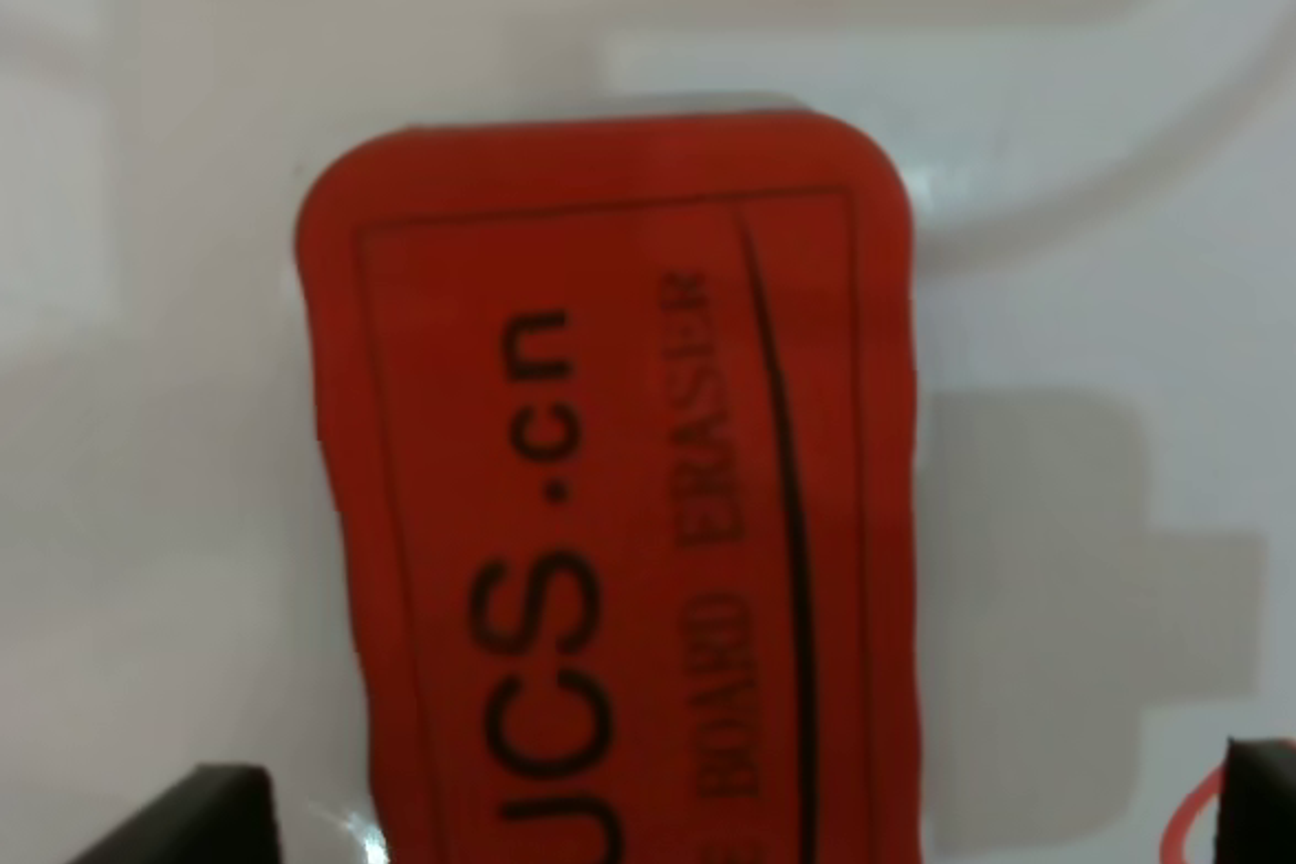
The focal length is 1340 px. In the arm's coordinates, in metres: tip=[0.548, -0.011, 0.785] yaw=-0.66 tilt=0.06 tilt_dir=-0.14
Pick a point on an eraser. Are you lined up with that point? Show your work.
Eraser: pixel (607, 567)
Spot straight below the gripper: (729, 759)
Error right in the image ≈ -0.011 m
Error up in the image ≈ 0.019 m
Image right, in the arm's axes = (cos(yaw), sin(yaw)) = (cos(-0.66), sin(-0.66)) = (0.790, -0.613)
Image up, in the arm's axes = (-sin(yaw), cos(yaw)) = (0.613, 0.790)
Move = error right * image right + error up * image up = -0.011 * (0.790, -0.613) + 0.019 * (0.613, 0.790) = (0.003, 0.022) m
New position = tip + move = (0.548, -0.011) + (0.003, 0.022) = (0.551, 0.011) m
Length of the move = sqrt(0.003^2 + 0.022^2) = 0.022 m
Lined up (within 0.02 m)? 0.022 >= 0.02, so no
